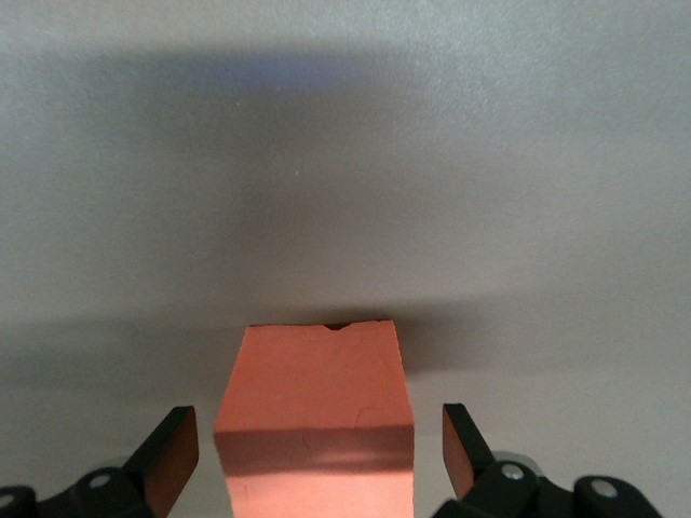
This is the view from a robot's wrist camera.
Input: Range to the orange block at <313, 431>? Spell it out.
Output: five inches
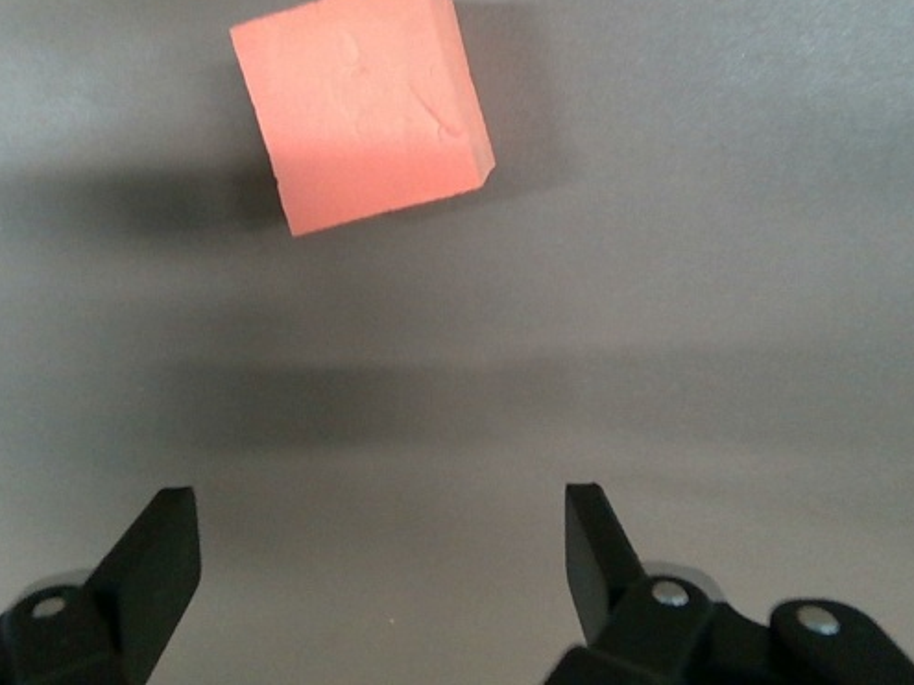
Input: Range to the orange block at <357, 74>? Spell it out.
Output: eight inches
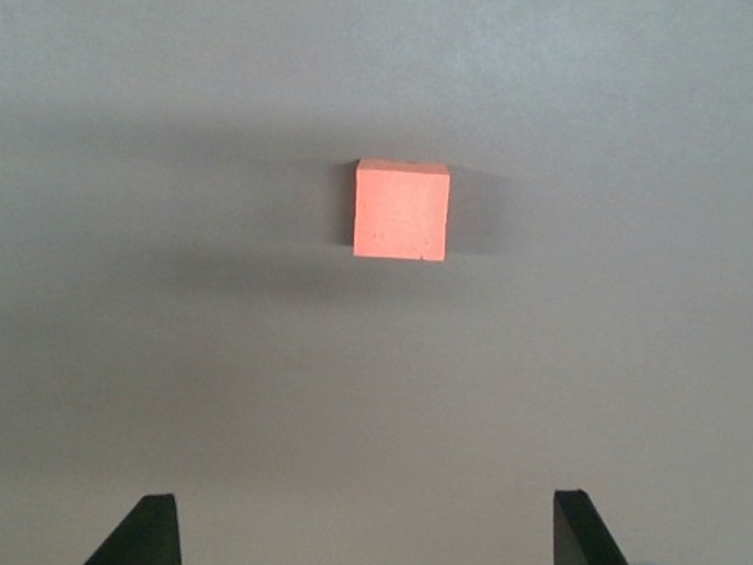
Input: Range to the orange block at <402, 198>? Spell it out.
Output: seventeen inches
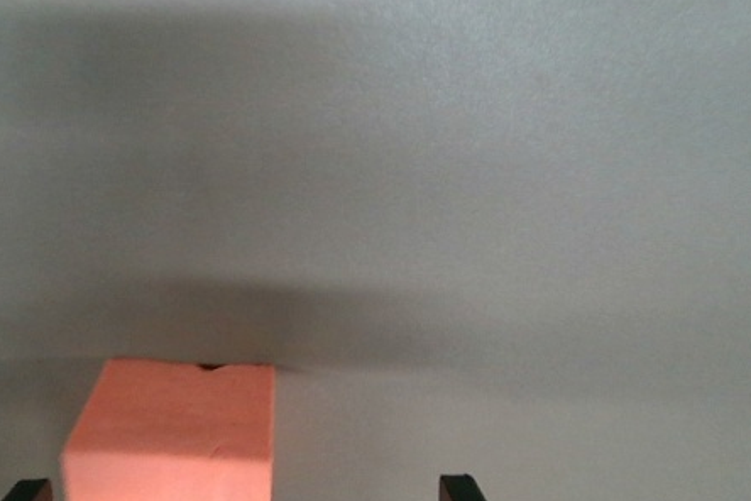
Input: Range to the orange block at <169, 449>? Spell it out.
Output: eight inches
